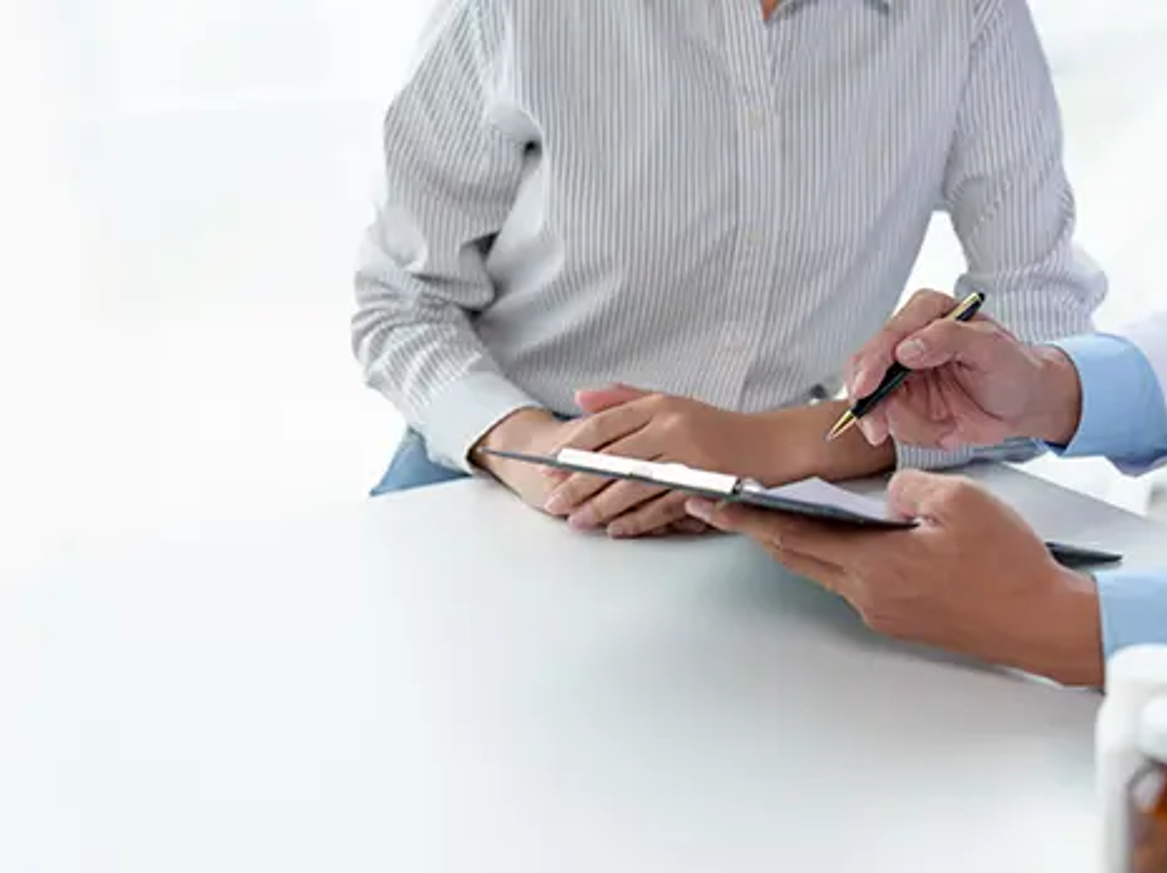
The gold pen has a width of 1 cm.
